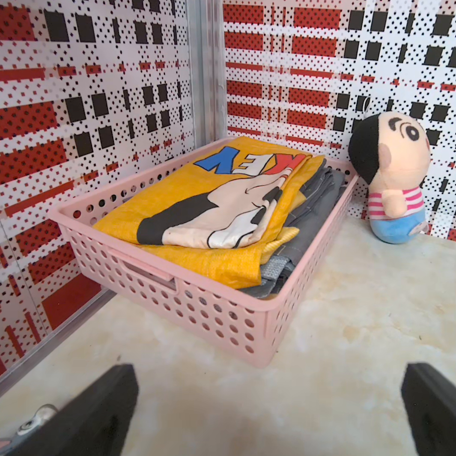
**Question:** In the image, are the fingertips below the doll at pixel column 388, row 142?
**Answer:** Yes.

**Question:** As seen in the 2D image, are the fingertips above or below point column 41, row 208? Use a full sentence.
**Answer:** In the 2D image, the fingertips are below point column 41, row 208.

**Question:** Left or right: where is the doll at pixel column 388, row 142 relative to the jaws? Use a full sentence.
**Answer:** To center on the doll at pixel column 388, row 142, the arm must translate right.

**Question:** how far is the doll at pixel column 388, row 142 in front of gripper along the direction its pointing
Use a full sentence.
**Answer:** The doll at pixel column 388, row 142 lies ahead of the gripper tips, along the gripper axis, by 29.2 centimeters.

